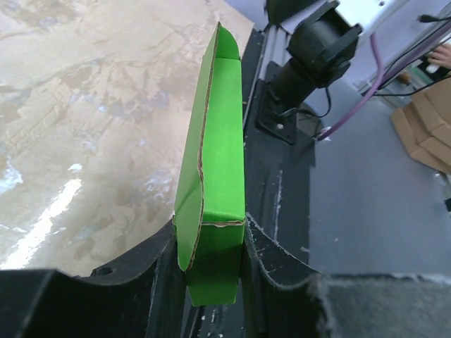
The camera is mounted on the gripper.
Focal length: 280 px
Input: How long is the bright green paper box at 210,214 in actual size? Measure in m.
Output: About 0.150 m.
Input: Which one is deeper in the image, the cardboard box at 417,153 or the bright green paper box at 210,214?
Output: The cardboard box.
Input: Is the bright green paper box at 210,214 small enough across to fit a 0.06 m opening?
Output: Yep.
Input: Tell me how far it is between the cardboard box at 417,153 and the bright green paper box at 210,214. Measure in m.
Output: About 0.691 m.
